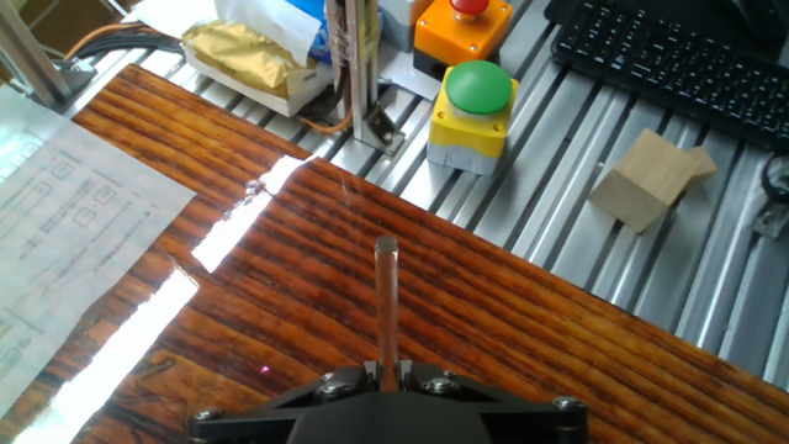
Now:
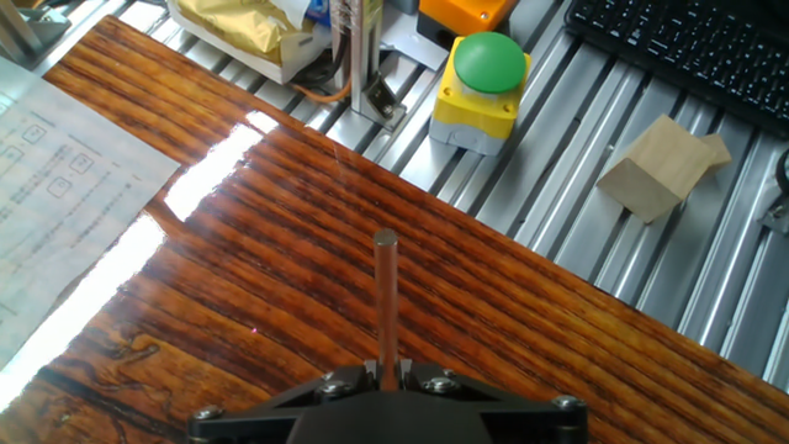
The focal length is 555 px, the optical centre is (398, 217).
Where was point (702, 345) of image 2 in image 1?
[699, 347]
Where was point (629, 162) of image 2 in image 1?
[615, 173]
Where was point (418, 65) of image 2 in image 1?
[415, 97]
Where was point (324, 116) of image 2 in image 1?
[329, 145]
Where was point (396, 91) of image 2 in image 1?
[395, 120]
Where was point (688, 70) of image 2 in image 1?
[671, 90]
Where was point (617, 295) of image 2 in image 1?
[612, 301]
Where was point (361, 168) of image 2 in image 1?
[364, 190]
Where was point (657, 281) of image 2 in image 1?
[651, 288]
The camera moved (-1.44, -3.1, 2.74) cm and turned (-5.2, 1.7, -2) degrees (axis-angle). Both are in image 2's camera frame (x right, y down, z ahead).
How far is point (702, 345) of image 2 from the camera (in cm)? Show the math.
Same point in image 1: (699, 347)
Lens distortion: small
Without the rotation = (699, 347) rotated by (5.2, -1.7, 2) degrees = (669, 303)
Shift in y = 303 − 345 = -42 px
Pixels from centre = 303 − 217 = 86 px
Depth = (focal length × move down − pixels from centre × move ahead) ÷ shift = (555 × (-3.1) − 86 × 2.74) ÷ (-42) = (-1720.5 − 235.64) ÷ (-42) = -1956.14 ÷ (-42) = 46.6 cm
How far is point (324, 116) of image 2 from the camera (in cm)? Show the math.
Same point in image 1: (329, 145)
Lens distortion: small
Without the rotation = (329, 145) rotated by (5.2, -1.7, 2) degrees = (314, 90)
Shift in y = 90 − 116 = -26 px
Pixels from centre = 90 − 217 = -127 px
Depth = (focal length × move down − pixels from centre × move ahead) ÷ shift = (555 × (-3.1) − (-127) × 2.74) ÷ (-26) = (-1720.5 − (-347.98)) ÷ (-26) = -1372.52 ÷ (-26) = 52.8 cm
